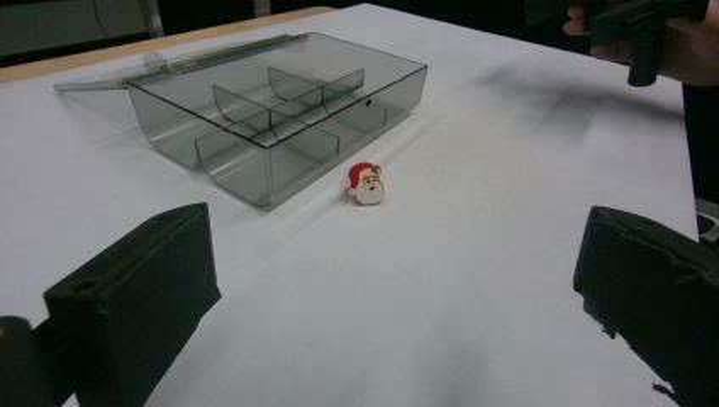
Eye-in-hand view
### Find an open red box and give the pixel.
not in this picture

